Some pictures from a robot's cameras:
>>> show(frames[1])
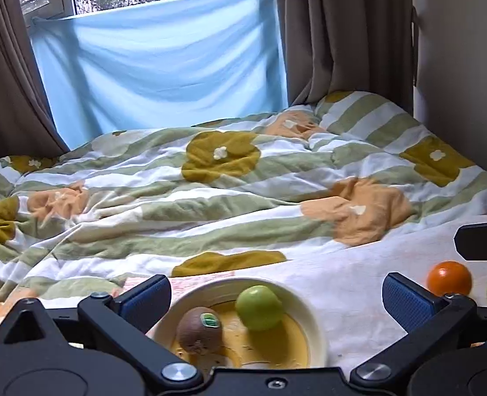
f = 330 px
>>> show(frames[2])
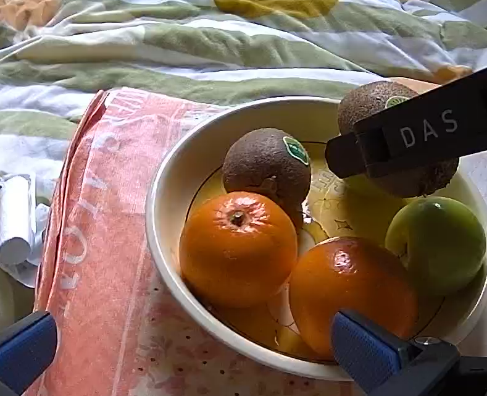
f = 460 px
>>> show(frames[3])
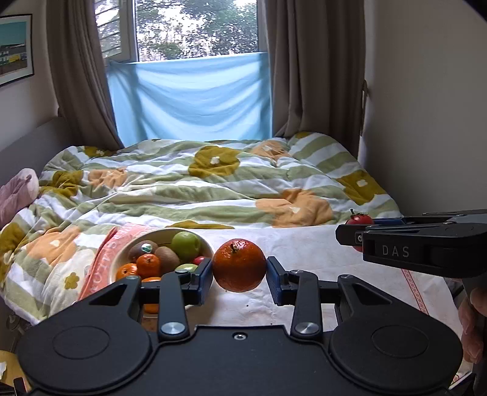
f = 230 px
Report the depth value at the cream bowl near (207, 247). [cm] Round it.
40

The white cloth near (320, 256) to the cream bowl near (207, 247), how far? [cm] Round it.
21

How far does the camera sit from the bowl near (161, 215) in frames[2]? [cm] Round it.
24

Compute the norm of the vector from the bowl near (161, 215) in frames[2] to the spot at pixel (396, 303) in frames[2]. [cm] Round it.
13

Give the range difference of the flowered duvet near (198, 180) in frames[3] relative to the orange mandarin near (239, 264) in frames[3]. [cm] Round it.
86

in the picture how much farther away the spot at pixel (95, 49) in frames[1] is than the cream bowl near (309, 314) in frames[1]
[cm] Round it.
96

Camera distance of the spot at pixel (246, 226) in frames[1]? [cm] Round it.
79

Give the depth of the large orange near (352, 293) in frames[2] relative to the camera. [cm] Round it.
19

